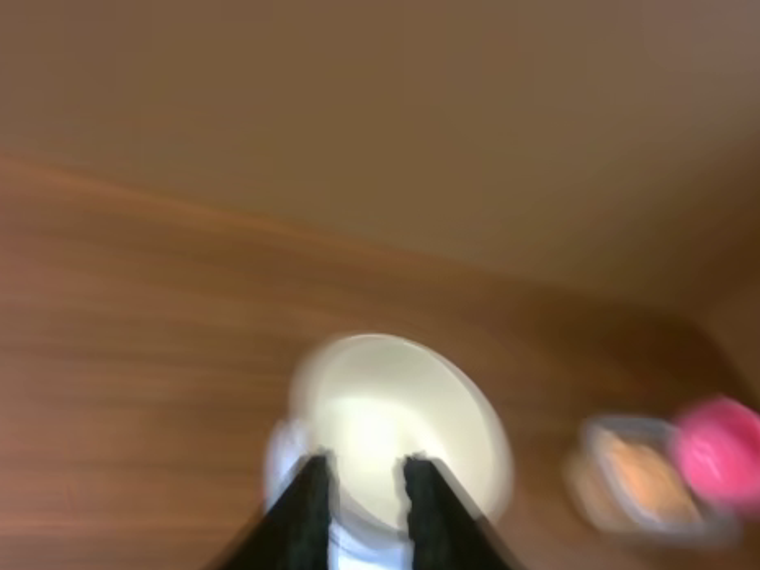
(1) gripper has to go left to reach the pink scoop?
Solution: nope
(2) Approach-axis distance from fingertips to the pink scoop, please. I need it in meters.
Solution: The pink scoop is 0.234 m ahead.
